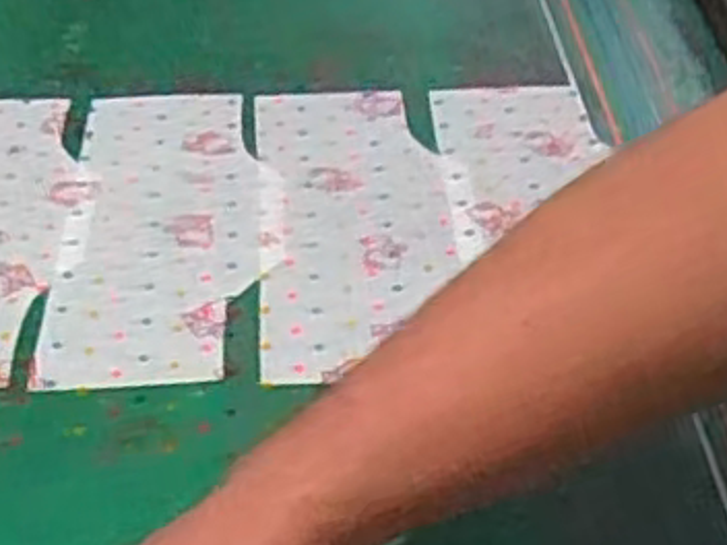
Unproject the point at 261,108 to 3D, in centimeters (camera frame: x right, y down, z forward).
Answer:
(-7.1, -11.3, 81.2)

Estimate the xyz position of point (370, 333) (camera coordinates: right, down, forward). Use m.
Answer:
(0.004, 0.035, 0.643)

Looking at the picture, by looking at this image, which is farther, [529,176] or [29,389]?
[529,176]

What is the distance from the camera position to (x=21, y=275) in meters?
0.683

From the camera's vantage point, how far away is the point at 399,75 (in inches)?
33.49

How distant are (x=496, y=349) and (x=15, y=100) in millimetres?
544

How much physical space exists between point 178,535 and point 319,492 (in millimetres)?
50

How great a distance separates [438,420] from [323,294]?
0.278 metres

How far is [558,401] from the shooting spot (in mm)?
400

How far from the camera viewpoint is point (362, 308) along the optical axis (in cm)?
65.7

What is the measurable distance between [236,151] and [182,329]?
0.172m

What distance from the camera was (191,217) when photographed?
2.366 ft

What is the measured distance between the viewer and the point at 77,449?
575 millimetres

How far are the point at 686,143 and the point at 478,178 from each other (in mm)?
344

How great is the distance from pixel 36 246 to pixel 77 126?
0.131 m

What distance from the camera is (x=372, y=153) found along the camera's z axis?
30.44 inches

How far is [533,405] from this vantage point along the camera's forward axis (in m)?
0.399

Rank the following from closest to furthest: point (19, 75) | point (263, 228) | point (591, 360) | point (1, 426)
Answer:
point (591, 360) → point (1, 426) → point (263, 228) → point (19, 75)

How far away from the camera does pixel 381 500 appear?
393 mm

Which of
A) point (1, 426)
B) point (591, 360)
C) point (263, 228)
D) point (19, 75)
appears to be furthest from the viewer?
point (19, 75)

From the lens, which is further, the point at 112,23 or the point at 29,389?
the point at 112,23

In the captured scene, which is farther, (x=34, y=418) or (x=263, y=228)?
(x=263, y=228)

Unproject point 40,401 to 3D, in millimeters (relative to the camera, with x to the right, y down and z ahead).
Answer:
(-170, 68, 603)
